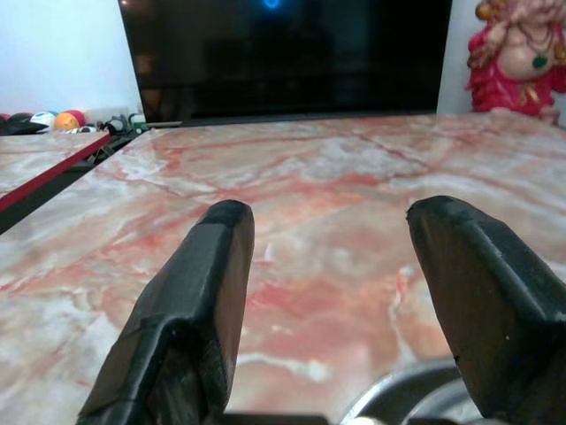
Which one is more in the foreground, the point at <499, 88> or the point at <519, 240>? The point at <519, 240>
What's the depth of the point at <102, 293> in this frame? ~12.8 inches
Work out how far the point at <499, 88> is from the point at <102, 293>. ~51.5 inches
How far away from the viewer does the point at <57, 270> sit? ~14.3 inches
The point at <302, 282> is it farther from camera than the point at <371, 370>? Yes
